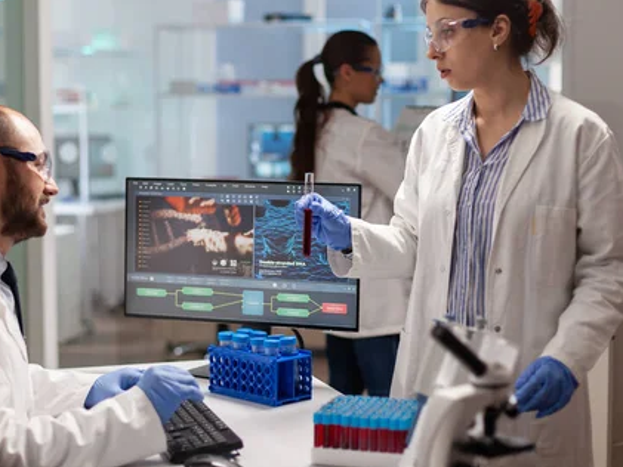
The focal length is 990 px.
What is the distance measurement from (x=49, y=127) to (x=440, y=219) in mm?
2184

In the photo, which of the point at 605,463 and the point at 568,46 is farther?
the point at 568,46

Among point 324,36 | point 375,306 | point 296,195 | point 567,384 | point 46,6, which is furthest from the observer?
point 324,36

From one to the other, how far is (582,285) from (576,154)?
257 mm

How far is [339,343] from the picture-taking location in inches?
137

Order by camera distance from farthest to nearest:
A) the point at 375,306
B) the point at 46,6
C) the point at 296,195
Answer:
the point at 46,6, the point at 375,306, the point at 296,195

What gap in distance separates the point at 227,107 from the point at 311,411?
253 inches

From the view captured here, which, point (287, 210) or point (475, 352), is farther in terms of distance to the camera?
point (287, 210)

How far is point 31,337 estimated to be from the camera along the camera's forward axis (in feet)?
12.7

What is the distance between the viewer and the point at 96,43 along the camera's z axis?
6.46 m

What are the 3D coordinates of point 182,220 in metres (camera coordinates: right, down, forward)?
(-0.30, -0.03, 2.32)

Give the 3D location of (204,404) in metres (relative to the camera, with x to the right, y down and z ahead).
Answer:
(-0.22, 0.35, 2.04)

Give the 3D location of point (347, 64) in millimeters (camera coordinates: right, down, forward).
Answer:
(124, -593, 3463)

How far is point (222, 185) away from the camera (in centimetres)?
229

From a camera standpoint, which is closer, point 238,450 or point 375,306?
point 238,450

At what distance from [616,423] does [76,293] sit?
126 inches

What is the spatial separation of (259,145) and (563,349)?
5.62 m

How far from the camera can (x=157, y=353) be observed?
579 centimetres

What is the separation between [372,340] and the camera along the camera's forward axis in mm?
3304

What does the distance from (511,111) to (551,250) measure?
31 cm

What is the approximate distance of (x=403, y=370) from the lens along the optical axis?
7.02 ft

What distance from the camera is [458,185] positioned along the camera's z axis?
2.05 meters

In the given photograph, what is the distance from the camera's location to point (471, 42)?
2001 mm
